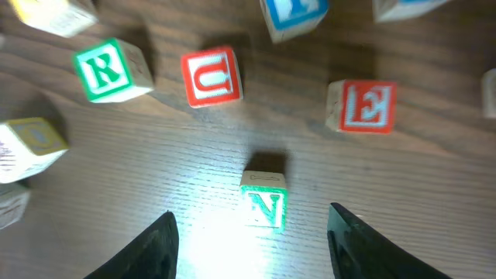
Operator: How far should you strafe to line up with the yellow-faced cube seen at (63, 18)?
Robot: Close to 4.4 in to the left.
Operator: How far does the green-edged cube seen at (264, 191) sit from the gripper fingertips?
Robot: 2.3 in from the fingertips.
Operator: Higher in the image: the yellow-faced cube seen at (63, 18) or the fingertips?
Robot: In the image, the yellow-faced cube seen at (63, 18) appears higher than the fingertips.
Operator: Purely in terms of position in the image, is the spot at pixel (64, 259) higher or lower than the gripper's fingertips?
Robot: In the image, the spot at pixel (64, 259) appears lower than the gripper's fingertips.
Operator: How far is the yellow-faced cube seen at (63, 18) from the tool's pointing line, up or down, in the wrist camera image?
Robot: A correction of 2.9 in up.
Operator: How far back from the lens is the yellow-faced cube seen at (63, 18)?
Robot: Looks like 6.0 in.
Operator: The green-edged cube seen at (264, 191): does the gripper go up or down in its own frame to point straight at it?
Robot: It's down in the gripper's frame.
